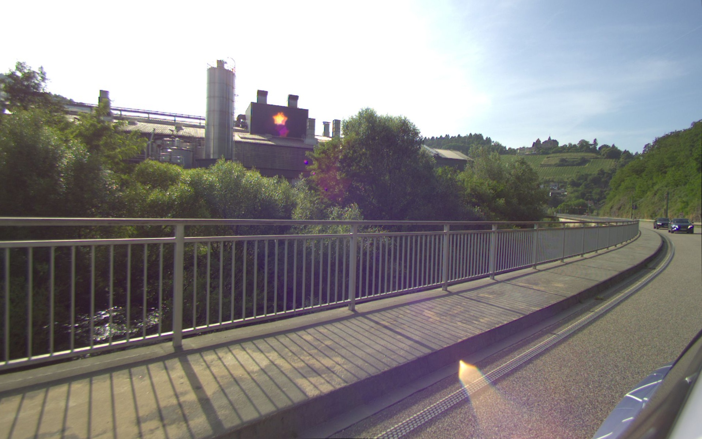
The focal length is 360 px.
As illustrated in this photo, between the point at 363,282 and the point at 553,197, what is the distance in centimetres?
5854

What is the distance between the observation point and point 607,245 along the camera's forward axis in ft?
49.4

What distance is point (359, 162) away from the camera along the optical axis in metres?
33.4

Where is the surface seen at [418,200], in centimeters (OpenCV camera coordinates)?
(693, -136, 3497)

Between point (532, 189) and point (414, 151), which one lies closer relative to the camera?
point (414, 151)

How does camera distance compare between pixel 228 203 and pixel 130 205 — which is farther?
pixel 228 203

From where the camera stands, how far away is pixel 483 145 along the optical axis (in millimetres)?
66901

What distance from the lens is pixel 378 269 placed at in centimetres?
2271

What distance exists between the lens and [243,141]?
210 ft

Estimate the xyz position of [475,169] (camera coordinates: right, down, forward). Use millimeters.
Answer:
(24041, -8198, 67520)

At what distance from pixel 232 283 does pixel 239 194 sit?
21.1 ft

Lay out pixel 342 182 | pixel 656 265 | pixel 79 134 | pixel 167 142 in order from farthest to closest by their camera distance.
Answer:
pixel 167 142
pixel 342 182
pixel 79 134
pixel 656 265

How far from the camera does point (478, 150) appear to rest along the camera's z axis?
66.4 m

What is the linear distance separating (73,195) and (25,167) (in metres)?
2.94

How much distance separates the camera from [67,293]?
17.1m

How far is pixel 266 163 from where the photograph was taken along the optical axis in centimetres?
6570

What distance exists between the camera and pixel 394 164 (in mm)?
32925

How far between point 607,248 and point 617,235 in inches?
83.2

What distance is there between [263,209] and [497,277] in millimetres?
17937

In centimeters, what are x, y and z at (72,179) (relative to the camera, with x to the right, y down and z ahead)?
(-1300, -164, 1721)

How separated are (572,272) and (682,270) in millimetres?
4969

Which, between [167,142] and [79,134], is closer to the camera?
[79,134]

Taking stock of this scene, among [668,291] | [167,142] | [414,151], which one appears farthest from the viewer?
[167,142]
